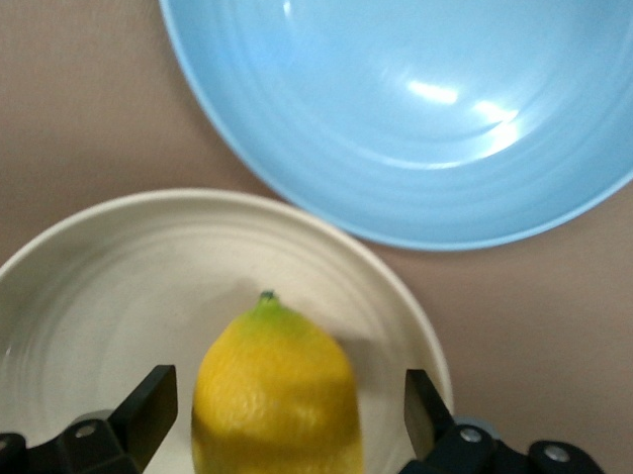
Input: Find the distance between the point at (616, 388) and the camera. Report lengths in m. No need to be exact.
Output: 0.18 m.
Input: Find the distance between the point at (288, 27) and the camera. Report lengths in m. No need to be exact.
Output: 0.15 m.
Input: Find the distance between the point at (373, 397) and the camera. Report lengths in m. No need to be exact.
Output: 0.17 m.
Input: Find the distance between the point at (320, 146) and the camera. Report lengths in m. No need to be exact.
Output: 0.15 m.
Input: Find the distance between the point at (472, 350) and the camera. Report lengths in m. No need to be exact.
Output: 0.18 m.
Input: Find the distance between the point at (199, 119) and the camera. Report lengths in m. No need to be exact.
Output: 0.15 m.
